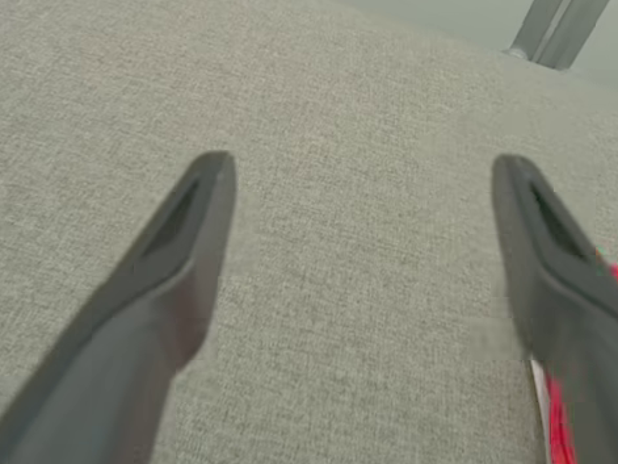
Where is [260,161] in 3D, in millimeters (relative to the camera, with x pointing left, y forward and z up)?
(22, 285, 32)

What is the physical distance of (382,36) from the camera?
1.333 ft

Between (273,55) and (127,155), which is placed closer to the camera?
(127,155)

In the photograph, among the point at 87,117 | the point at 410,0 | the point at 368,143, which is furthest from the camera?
the point at 410,0

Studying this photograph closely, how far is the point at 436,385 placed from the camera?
0.23 meters

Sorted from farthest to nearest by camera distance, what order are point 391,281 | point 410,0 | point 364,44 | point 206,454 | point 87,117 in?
point 410,0
point 364,44
point 87,117
point 391,281
point 206,454

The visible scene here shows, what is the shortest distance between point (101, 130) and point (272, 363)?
0.13m

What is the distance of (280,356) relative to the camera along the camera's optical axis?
22.4 cm

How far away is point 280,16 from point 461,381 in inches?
10.08

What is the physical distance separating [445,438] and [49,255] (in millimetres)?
149

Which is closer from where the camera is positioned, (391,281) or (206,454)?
(206,454)

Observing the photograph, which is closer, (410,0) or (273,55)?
(273,55)

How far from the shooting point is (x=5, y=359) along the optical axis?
0.20m

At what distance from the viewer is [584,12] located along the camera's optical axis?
2.270 ft

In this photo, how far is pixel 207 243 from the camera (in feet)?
0.29

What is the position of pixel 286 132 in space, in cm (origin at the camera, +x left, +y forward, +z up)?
(1.1, 30.2, 4.8)

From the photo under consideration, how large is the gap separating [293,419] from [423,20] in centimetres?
62.8

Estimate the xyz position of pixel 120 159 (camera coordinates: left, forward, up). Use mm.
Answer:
(78, 267, 31)

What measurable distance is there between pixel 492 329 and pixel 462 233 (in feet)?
0.16

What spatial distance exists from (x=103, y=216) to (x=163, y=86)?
0.09 meters

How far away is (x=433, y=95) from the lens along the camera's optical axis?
0.36 m

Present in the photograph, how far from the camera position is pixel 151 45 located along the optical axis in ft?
1.08

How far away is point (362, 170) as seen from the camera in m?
0.29
